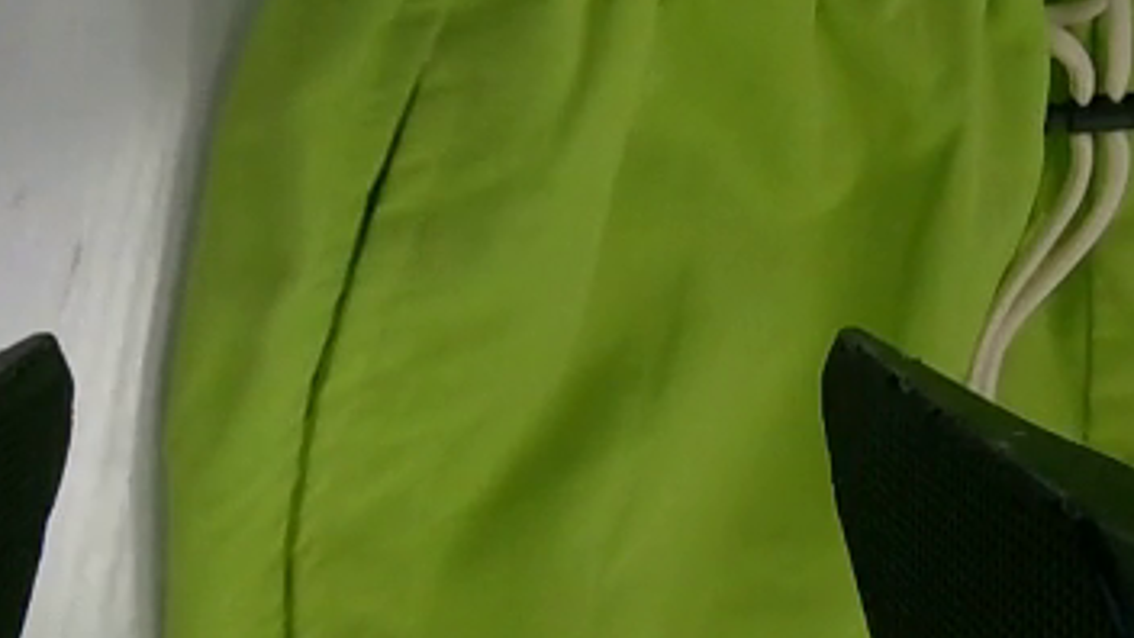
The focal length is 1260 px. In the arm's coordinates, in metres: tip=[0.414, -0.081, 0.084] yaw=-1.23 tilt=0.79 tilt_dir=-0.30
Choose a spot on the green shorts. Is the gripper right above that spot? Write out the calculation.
Green shorts: at (671, 40)
Where the gripper would land: (241, 227)
Error right in the image ≈ 0.085 m
Error up in the image ≈ 0.024 m
Image right, in the arm's axes = (cos(yaw), sin(yaw)) = (cos(-1.23), sin(-1.23)) = (0.334, -0.942)
Image up, in the arm's axes = (-sin(yaw), cos(yaw)) = (0.942, 0.334)
Move = error right · image right + error up · image up = 0.085 · (0.334, -0.942) + 0.024 · (0.942, 0.334) = (0.051, -0.072) m
Target = tip + move = (0.414, -0.081) + (0.051, -0.072) = (0.465, -0.153) m
Distance to move = √(0.051² + (-0.072)²) = 0.088 m
Lined up (within 0.02 m)? 0.088 ≥ 0.02, so no
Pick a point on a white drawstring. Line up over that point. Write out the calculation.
White drawstring: at (1064, 246)
Where the gripper would land: (241, 227)
Error right in the image ≈ 0.195 m
Error up in the image ≈ -0.032 m
Image right, in the arm's axes = (cos(yaw), sin(yaw)) = (cos(-1.23), sin(-1.23)) = (0.334, -0.942)
Image up, in the arm's axes = (-sin(yaw), cos(yaw)) = (0.942, 0.334)
Move = error right · image right + error up · image up = 0.195 · (0.334, -0.942) + (-0.032) · (0.942, 0.334) = (0.035, -0.194) m
Target = tip + move = (0.414, -0.081) + (0.035, -0.194) = (0.449, -0.275) m
Distance to move = √(0.035² + (-0.194)²) = 0.197 m
Lined up to begin with (within 0.02 m)? 0.197 ≥ 0.02, so no
